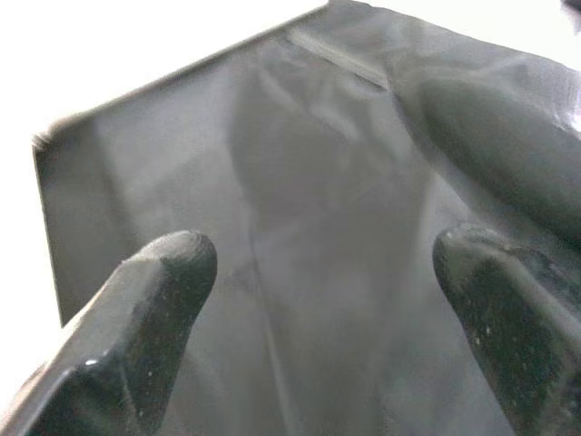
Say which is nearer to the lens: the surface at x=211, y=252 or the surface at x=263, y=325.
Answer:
The surface at x=211, y=252 is closer to the camera.
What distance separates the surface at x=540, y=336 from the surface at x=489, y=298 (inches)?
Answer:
roughly 0.6 inches
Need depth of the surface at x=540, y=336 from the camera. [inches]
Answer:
The surface at x=540, y=336 sits about 2.4 inches away.
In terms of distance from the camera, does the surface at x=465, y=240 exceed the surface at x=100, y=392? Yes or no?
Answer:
yes
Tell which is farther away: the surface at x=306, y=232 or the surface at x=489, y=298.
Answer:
the surface at x=306, y=232
